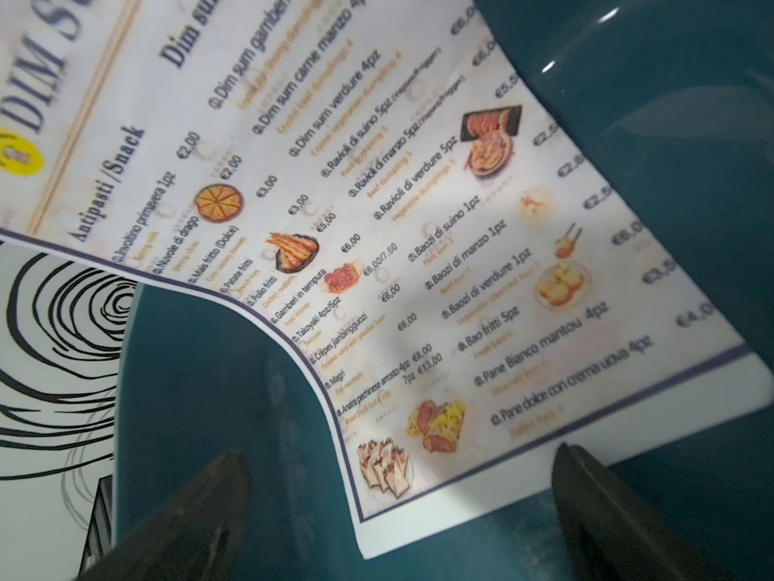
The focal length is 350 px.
To bring the jaws onto the tray at (724,168) vertically in the wrist view, the gripper should travel 0.07 m up.
The arm's lateral step to align the jaws with the tray at (724,168) is 0.07 m to the right.
The along-axis distance from the fingertips to the tray at (724,168) works out to 0.02 m.
